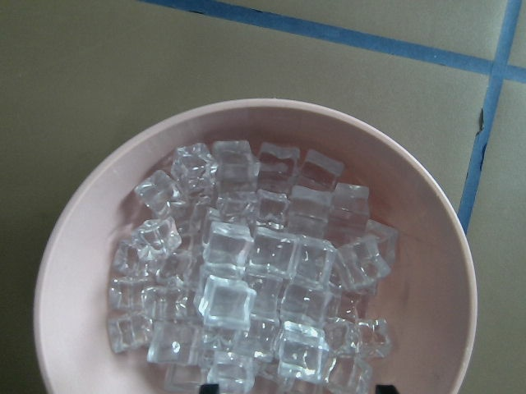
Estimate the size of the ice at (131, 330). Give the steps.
True size ≈ 2.4 cm
Endpoints: (108, 336), (151, 326)
Size in pixels = √((151 − 108)² + (336 − 326)²) = 44 px
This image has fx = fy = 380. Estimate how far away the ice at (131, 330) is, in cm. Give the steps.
Depth = focal length × true size ÷ size in pixels = 380 × 2.4 ÷ 44 = 20.7 cm
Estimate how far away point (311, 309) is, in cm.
21.8
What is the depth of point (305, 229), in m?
0.215
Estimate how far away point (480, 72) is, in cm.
26.6
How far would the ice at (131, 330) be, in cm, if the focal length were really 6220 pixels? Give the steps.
Depth = focal length × true size ÷ size in pixels = 6220 × 2.4 ÷ 44 = 339.3 cm
